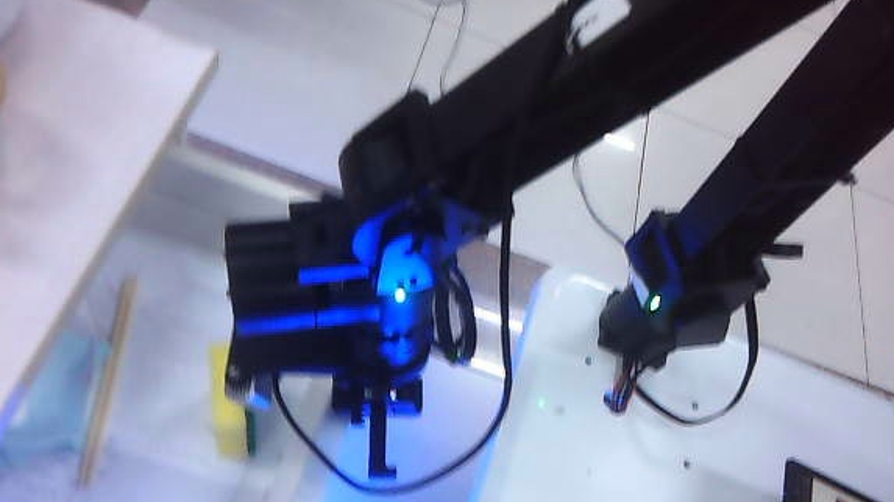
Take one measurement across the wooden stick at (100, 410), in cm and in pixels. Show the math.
True span ≈ 19.0 cm
Edges: (84, 484), (131, 278)
Span in pixels = √((131 - 84)² + (484 - 278)²) = 211 px
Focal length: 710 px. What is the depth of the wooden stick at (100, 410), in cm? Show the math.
Distance from the camera = focal length · true span / span in pixels = 710 · 19.0 / 211 = 63.9 cm
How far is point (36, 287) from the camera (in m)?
0.477
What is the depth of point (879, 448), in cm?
59.0
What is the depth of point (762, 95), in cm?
199.1
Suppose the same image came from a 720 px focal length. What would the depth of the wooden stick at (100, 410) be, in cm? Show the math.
Distance from the camera = focal length · true span / span in pixels = 720 · 19.0 / 211 = 64.8 cm
